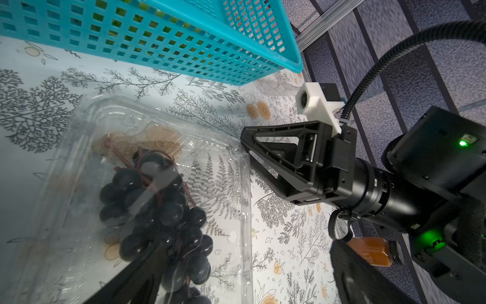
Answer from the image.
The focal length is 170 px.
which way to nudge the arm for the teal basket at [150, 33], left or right left
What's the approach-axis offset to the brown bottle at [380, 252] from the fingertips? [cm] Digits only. 17.0
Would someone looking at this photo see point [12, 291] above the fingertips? no
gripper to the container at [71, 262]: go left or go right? left
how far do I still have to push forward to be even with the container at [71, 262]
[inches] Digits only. 0.5
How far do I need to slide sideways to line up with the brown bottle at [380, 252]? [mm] right by 288
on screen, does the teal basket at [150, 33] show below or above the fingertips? above
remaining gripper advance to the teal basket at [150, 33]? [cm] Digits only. 11.1
